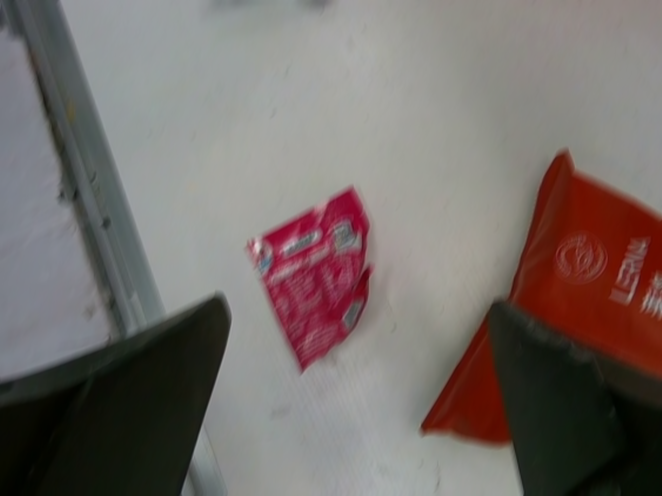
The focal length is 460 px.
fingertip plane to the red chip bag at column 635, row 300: 45 mm
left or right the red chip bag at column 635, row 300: right
